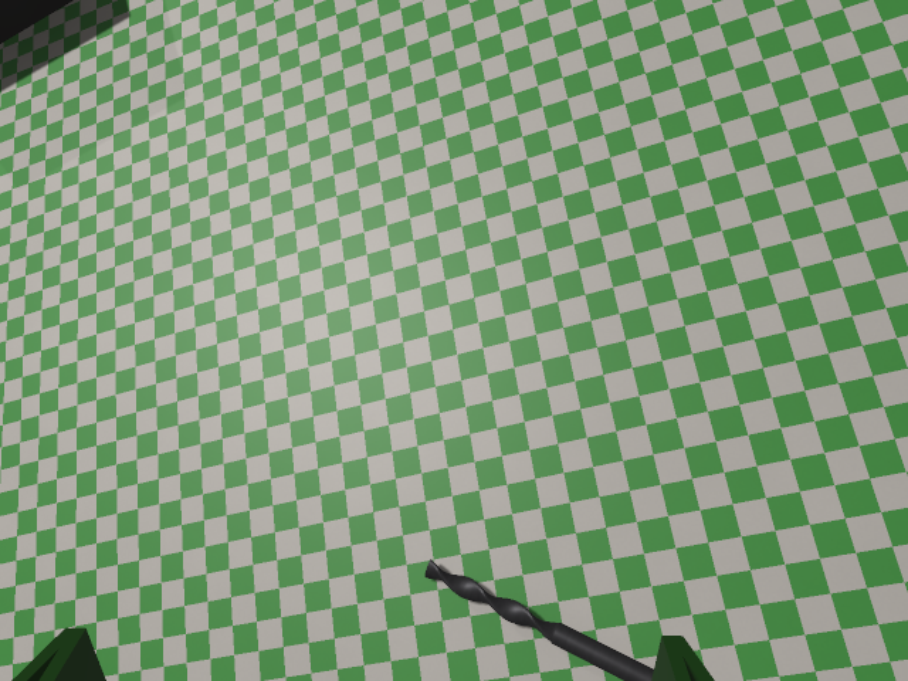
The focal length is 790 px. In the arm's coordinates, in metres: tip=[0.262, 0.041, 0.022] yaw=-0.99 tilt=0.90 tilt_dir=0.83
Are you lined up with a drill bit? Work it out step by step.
Drill bit: pixel (548, 629)
Spot straight below the gripper: (559, 621)
Offset right in the picture ≈ -0.001 m
Offset up in the picture ≈ -0.002 m
Picture right, in the arm's axes = (cos(yaw), sin(yaw)) = (cos(-0.99), sin(-0.99)) = (0.549, -0.836)
Picture up, in the arm's axes = (-sin(yaw), cos(yaw)) = (0.836, 0.549)
Move = offset right * picture right + offset up * picture up = -0.001 * (0.549, -0.836) + (-0.002) * (0.836, 0.549) = (-0.002, 0.000) m
Target = tip + move = (0.262, 0.041) + (-0.002, 0.000) = (0.260, 0.041) m
Length of the move = sqrt((-0.002)^2 + 0.000^2) = 0.002 m
Lined up (within 0.02 m)? 0.002 < 0.02, so yes
